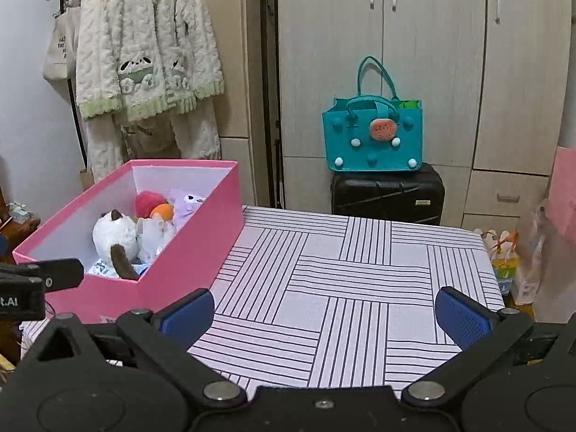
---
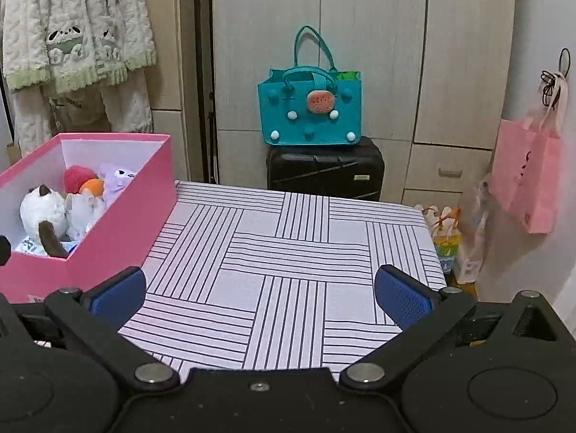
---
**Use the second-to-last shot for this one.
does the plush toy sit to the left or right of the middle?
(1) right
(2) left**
(2)

